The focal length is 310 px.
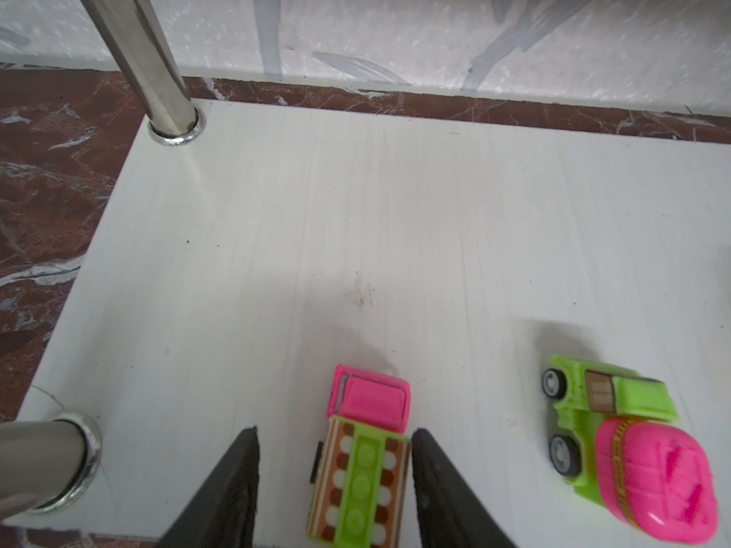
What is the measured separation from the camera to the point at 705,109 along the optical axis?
0.354 meters

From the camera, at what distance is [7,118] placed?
0.770 feet

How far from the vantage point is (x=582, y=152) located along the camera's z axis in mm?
191

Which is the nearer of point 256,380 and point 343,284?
point 256,380

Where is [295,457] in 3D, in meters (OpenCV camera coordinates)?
(-0.027, 0.064, 0.114)

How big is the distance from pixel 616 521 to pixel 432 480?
0.319 ft

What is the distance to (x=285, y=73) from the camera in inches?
12.14

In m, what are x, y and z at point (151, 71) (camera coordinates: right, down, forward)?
(-0.099, -0.088, 0.134)

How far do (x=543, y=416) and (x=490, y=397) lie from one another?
0.022m

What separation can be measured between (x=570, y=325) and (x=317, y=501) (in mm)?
129

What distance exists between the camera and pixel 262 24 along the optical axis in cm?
27.4

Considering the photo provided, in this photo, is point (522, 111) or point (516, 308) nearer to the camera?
point (516, 308)

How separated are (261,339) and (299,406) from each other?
0.099 ft

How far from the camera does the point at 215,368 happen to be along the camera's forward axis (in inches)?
4.81

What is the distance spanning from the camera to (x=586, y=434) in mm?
118

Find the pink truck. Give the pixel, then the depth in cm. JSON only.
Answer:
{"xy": [361, 455], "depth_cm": 8.6}

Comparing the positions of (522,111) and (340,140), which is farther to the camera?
(522,111)

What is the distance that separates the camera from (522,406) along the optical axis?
0.434 feet

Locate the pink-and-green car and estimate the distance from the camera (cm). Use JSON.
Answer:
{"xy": [614, 445], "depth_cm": 10.5}
